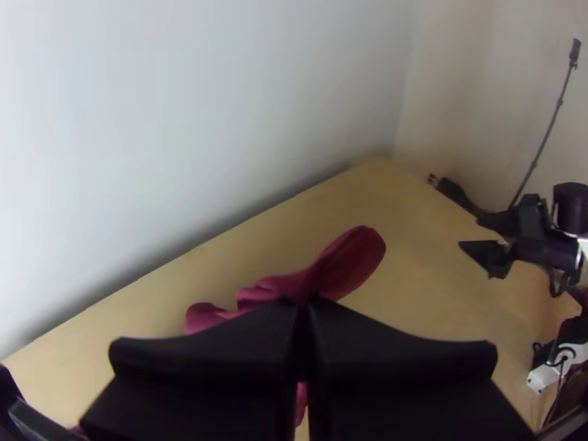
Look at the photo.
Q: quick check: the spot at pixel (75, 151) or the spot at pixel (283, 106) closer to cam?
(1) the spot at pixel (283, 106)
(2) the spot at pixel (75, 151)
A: 2
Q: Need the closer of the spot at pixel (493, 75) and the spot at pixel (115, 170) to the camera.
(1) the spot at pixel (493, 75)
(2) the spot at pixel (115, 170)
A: 2
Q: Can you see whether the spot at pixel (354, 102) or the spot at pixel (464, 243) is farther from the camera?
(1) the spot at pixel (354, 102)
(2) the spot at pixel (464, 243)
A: 1
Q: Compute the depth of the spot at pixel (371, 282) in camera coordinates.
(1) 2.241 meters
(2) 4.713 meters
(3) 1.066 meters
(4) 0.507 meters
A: 4
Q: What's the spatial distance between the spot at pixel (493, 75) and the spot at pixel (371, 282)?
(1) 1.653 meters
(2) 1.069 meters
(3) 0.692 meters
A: 1
